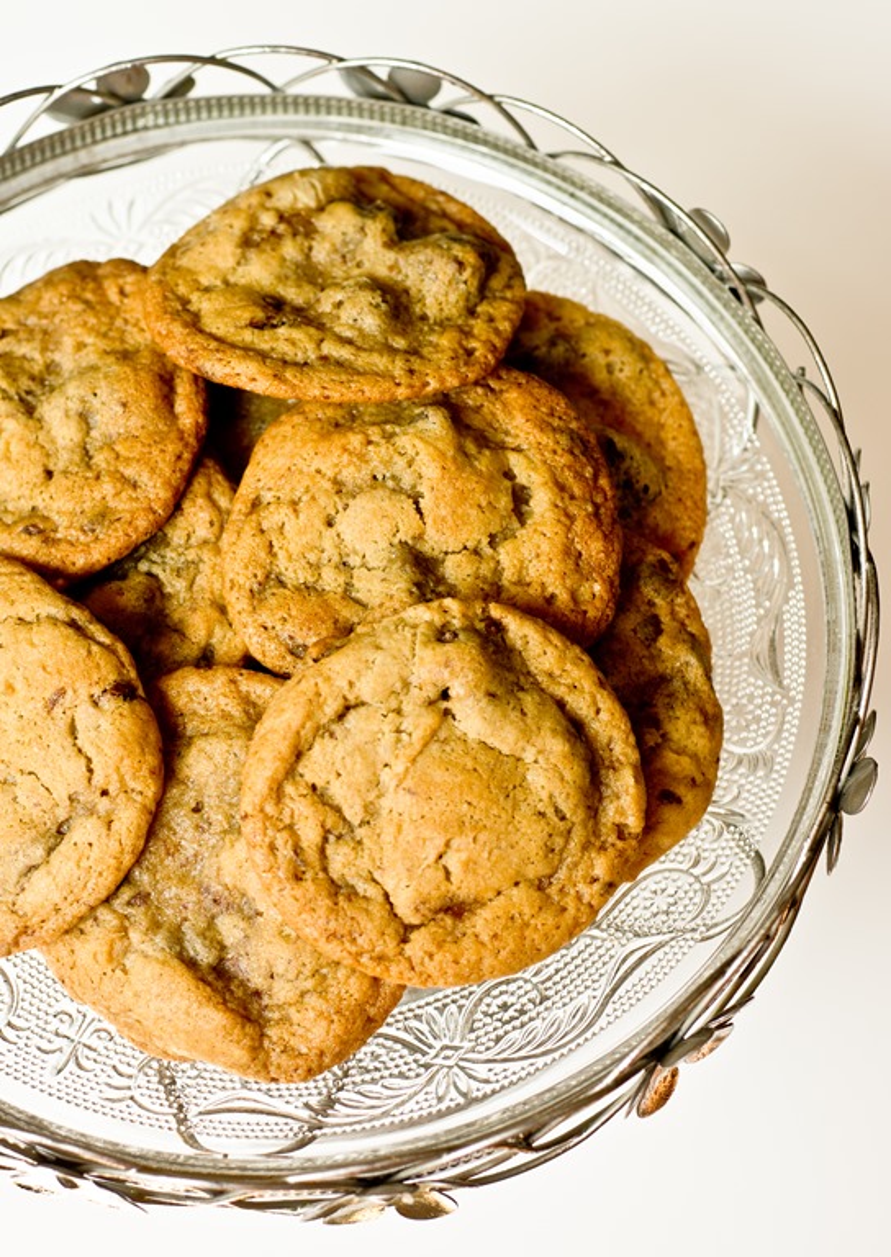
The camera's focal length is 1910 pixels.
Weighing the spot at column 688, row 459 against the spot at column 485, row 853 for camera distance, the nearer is the spot at column 485, row 853.
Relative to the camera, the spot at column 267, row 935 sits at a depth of 14 in.
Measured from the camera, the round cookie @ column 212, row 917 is 14 in away.
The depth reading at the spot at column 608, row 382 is 16 in.
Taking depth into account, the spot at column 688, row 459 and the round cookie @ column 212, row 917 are 5 in apart.
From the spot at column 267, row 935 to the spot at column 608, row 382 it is 5 in.
